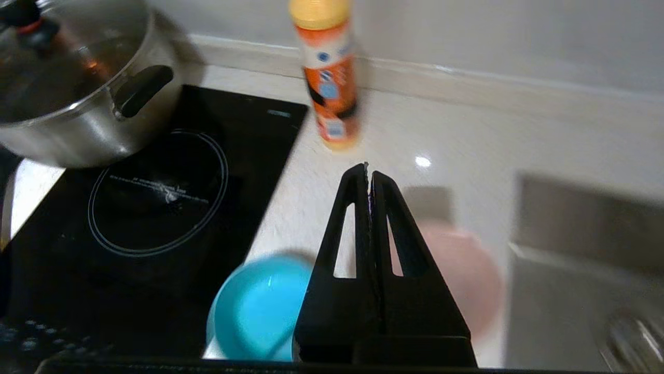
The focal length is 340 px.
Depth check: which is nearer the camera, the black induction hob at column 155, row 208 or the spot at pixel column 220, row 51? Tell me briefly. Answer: It's the black induction hob at column 155, row 208.
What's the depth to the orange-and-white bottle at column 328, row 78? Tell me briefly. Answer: Close to 35.5cm.
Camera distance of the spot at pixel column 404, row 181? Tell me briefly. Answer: Close to 42.0cm.
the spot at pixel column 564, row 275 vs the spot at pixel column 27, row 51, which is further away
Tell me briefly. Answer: That would be the spot at pixel column 27, row 51.
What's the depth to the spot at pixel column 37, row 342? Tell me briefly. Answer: Roughly 35.8cm.
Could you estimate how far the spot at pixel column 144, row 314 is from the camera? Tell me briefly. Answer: It's 37.2cm away.
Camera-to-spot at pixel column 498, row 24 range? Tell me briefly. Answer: About 40.0cm.
